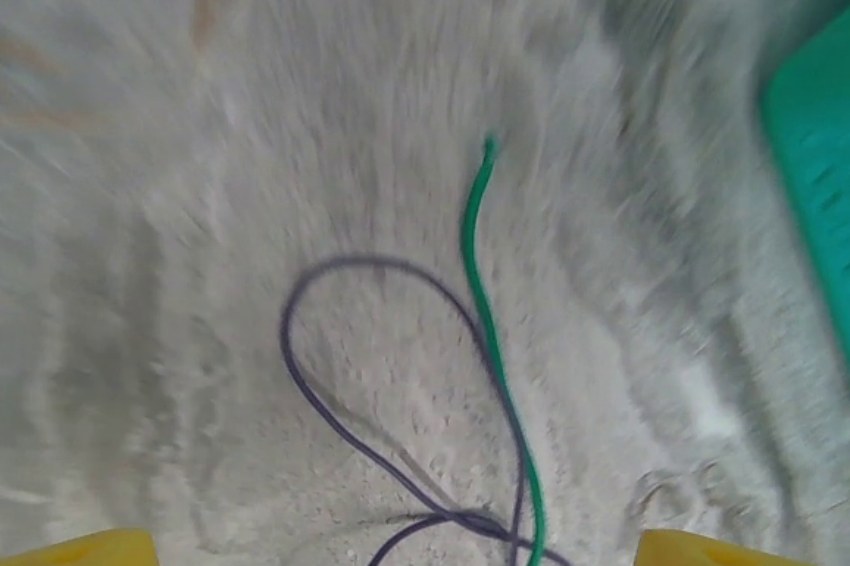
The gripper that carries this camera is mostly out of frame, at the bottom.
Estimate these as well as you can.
To face the teal basket at (806,102) head-on, the hand should translate 4.6 inches to the right and 2.5 inches up.
From the lens, the teal basket at (806,102) is about 6.3 inches away.
